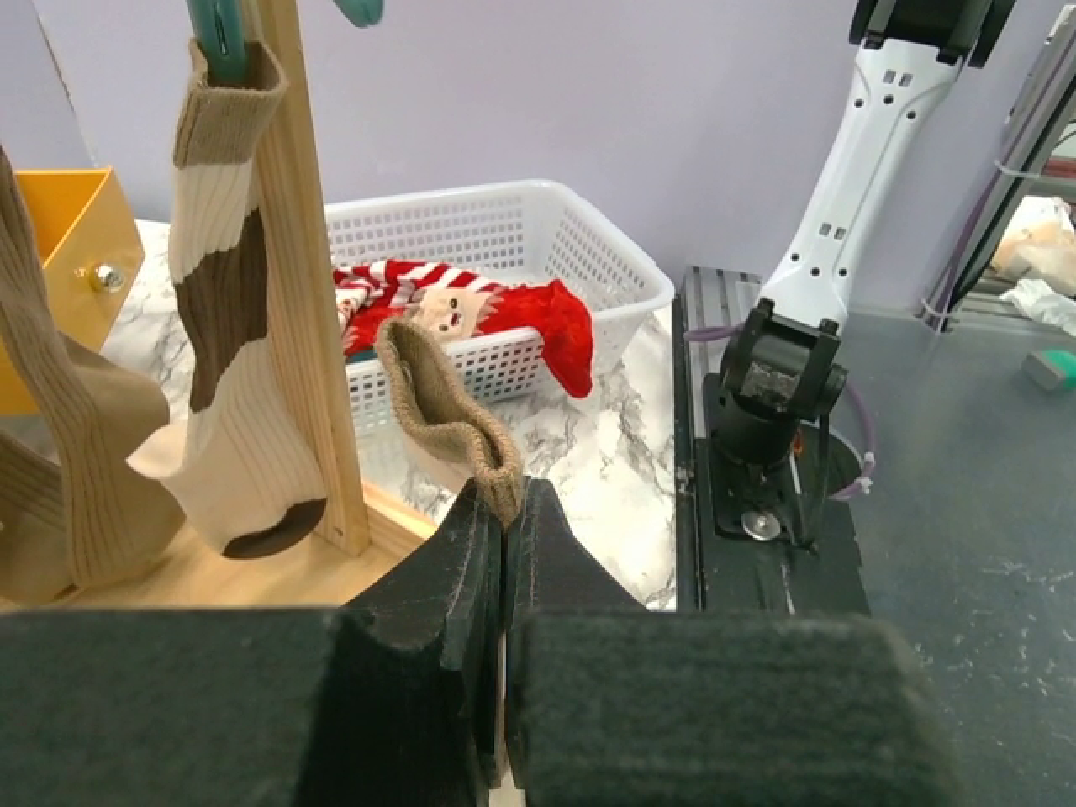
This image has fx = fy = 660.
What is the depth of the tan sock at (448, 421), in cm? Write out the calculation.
Real span ≈ 1.5 cm
Endpoints: (417, 446), (475, 400)
Span in the image = √((475 - 417)² + (446 - 400)²) = 74 px
Distance = focal length · real span / span in the image = 660 · 1.5 / 74 = 13.4 cm
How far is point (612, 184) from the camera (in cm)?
75.7
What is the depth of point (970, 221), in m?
0.70
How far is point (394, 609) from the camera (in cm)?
7.6
